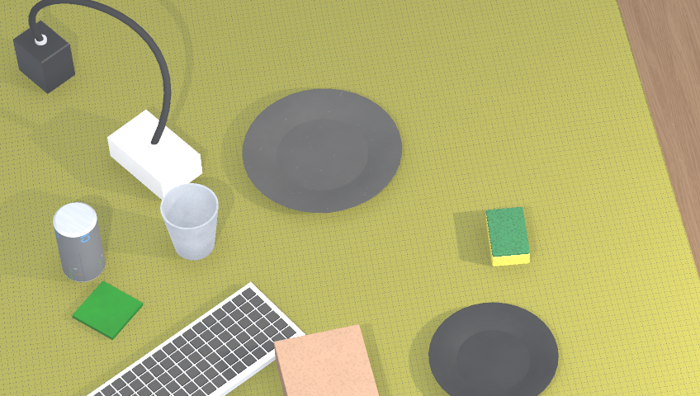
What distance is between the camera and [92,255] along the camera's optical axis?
3917 millimetres

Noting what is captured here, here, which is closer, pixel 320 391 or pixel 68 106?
pixel 320 391

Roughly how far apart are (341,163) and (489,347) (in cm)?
42.0

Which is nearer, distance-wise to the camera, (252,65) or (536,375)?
(536,375)

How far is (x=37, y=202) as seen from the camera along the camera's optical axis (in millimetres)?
4062

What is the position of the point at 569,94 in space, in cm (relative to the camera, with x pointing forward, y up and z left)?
(415.9, 16.6, -35.3)

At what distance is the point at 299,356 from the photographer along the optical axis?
3.798 metres

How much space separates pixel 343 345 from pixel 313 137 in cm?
44.3

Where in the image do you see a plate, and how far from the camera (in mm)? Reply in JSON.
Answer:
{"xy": [493, 352], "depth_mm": 3852}

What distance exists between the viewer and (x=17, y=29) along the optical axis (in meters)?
4.287

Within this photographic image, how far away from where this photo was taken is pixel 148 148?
4.056 meters

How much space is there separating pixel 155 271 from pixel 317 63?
480mm

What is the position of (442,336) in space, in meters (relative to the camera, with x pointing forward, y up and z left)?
(3.861, -0.206, -0.137)

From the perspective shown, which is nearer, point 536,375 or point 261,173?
point 536,375

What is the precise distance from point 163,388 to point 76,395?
132 mm

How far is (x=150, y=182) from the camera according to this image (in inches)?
159.34

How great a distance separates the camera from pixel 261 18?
428.3 cm

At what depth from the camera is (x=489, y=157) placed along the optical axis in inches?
160.87
